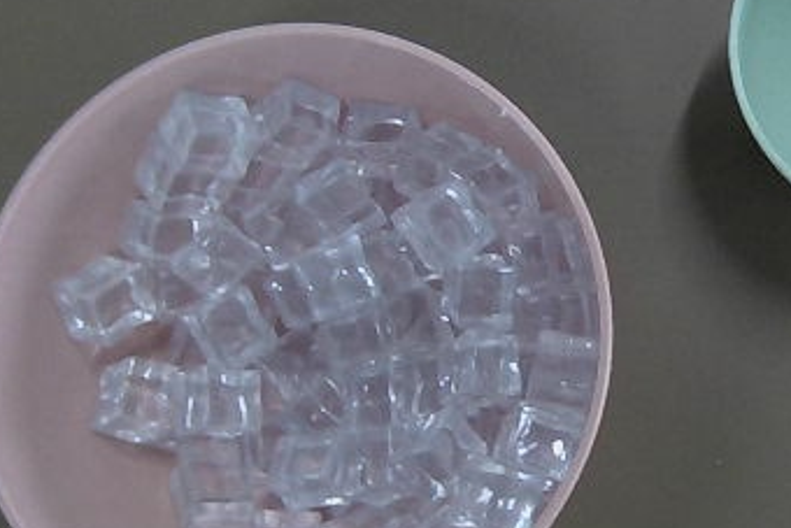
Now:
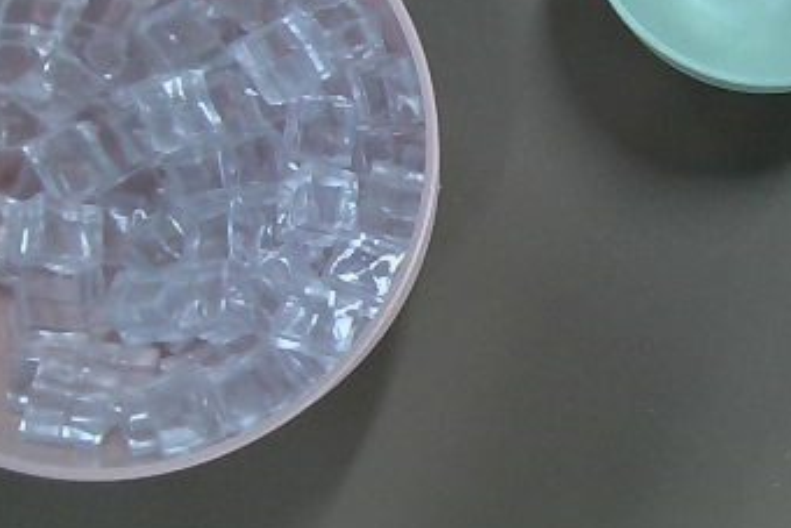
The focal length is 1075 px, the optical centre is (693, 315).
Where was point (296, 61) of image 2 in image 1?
[455, 225]
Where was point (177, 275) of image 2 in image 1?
[340, 441]
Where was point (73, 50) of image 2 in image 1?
[230, 218]
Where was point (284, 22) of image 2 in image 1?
[442, 187]
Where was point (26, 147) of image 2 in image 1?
[186, 316]
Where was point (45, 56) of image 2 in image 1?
[205, 228]
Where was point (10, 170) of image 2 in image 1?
[164, 331]
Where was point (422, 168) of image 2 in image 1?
[592, 335]
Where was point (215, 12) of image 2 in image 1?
[365, 172]
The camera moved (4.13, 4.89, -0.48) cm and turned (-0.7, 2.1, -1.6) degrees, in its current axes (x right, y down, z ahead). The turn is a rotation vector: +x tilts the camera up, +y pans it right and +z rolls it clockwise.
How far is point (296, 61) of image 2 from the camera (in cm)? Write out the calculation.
In image 1: (455, 225)
Lens distortion: small
Without the rotation = (455, 225) rotated by (0.7, -2.1, 1.6) degrees = (416, 204)
Parallax in y = 204 - 61 = 143 px
Pixels from centre = 204 - 315 = -111 px
Depth = (focal length * move down - pixels from centre * move ahead) / parallax = (1075 * 4.89 - (-111) * (-0.48)) / 143 = (5256.75 - 53.28) / 143 = 5203.47 / 143 = 36.4 cm
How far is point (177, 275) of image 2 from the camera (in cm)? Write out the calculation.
In image 1: (340, 441)
Lens distortion: small
Without the rotation = (340, 441) rotated by (0.7, -2.1, 1.6) degrees = (293, 419)
Parallax in y = 419 - 275 = 144 px
Pixels from centre = 419 - 315 = 104 px
Depth = (focal length * move down - pixels from centre * move ahead) / parallax = (1075 * 4.89 - 104 * (-0.48)) / 144 = (5256.75 - (-49.92)) / 144 = 5306.67 / 144 = 36.9 cm
